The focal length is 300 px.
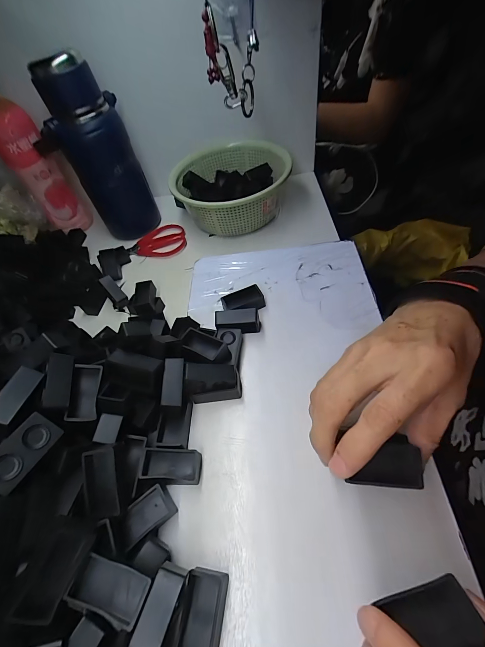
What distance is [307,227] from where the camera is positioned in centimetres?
48.2

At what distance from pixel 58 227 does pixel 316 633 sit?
59.3 cm

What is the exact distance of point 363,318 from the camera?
0.954ft

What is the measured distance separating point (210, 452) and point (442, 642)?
16.0 centimetres

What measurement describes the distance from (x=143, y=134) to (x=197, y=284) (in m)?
0.395

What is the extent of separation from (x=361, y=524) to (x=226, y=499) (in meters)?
0.095

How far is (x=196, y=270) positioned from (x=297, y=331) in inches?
6.00

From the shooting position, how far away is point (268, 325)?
304 mm

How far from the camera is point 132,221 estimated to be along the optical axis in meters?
0.469

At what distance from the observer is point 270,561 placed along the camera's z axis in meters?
0.193

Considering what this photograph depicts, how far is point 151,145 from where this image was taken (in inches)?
22.83

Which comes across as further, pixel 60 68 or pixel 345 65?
pixel 345 65

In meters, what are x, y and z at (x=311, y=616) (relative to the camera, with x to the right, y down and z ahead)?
(0.041, 0.174, 0.177)

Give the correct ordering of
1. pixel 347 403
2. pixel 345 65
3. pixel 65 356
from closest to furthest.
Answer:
pixel 347 403 < pixel 65 356 < pixel 345 65

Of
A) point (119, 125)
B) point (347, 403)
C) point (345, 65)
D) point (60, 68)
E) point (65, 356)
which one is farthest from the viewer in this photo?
point (345, 65)

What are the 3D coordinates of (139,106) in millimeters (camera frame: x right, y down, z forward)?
(-175, -365, 501)

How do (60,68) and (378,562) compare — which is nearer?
(378,562)

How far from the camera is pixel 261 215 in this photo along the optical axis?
42.0 centimetres

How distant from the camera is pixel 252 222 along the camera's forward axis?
0.423 m

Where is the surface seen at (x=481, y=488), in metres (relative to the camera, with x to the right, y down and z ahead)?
(0.205, 0.142, 0.255)

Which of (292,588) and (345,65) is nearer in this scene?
(292,588)

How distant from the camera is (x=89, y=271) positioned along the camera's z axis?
0.420 m

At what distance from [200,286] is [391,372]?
0.775ft
